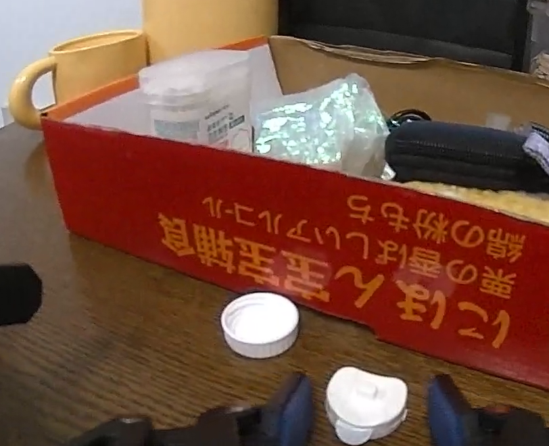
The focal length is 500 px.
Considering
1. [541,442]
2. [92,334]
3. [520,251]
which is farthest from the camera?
[92,334]

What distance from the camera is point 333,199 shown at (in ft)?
0.544

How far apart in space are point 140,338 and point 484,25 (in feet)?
1.350

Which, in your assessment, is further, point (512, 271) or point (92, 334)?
point (92, 334)

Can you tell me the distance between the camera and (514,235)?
0.448 feet

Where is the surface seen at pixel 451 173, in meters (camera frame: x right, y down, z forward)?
(0.067, -0.020, 0.185)

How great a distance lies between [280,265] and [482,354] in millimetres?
83

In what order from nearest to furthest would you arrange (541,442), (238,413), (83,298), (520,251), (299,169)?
(541,442), (238,413), (520,251), (299,169), (83,298)

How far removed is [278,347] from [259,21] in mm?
364

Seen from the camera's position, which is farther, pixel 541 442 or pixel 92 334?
pixel 92 334

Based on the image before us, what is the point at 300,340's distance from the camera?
0.633 feet

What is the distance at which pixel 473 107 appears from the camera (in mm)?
339

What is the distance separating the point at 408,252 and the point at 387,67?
0.242 m

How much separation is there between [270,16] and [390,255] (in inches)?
14.71

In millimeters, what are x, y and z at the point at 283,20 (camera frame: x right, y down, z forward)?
(3, -233, 548)

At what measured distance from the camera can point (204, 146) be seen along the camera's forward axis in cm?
18.5

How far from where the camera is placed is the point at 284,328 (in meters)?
0.186

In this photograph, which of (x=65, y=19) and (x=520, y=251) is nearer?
(x=520, y=251)

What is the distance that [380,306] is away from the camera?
0.587ft

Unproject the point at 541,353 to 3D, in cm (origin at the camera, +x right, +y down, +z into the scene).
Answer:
(9.1, 4.5, 15.1)

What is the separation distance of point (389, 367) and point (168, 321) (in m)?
0.094

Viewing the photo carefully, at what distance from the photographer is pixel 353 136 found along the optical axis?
20.8cm

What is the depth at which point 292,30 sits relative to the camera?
54.8 cm
